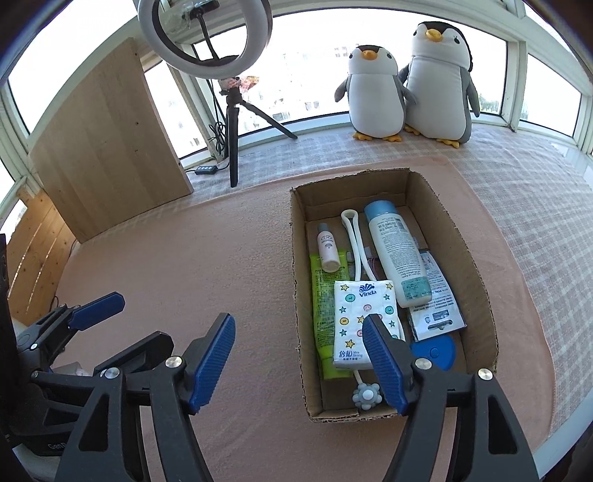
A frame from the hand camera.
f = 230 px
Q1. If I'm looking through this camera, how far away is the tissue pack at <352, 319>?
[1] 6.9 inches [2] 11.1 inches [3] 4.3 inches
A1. 1

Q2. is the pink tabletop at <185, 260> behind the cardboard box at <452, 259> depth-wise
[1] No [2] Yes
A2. 2

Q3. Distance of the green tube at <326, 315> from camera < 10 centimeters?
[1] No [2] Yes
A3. 1

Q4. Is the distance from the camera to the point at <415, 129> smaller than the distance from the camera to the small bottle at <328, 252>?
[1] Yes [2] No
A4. 2

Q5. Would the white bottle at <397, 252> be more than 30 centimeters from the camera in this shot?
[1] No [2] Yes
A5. 1

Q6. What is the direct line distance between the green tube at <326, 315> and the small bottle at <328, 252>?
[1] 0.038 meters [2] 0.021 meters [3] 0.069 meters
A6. 3

